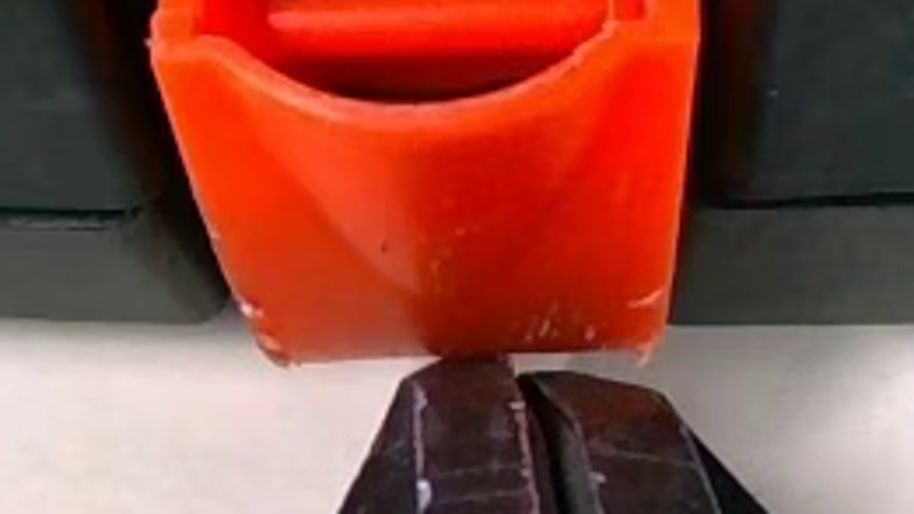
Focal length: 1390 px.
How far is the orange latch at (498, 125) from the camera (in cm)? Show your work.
Actual size ~ 2.7 cm
Endpoints: (180, 140), (687, 117)
Size in the image = sqrt((687 - 180)**2 + (140 - 117)**2) = 508 px
Depth = focal length * actual size / size in the image = 1390 * 2.7 / 508 = 7.4 cm
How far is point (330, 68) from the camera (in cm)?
7.4
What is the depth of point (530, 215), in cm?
7.5
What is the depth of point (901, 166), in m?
0.080
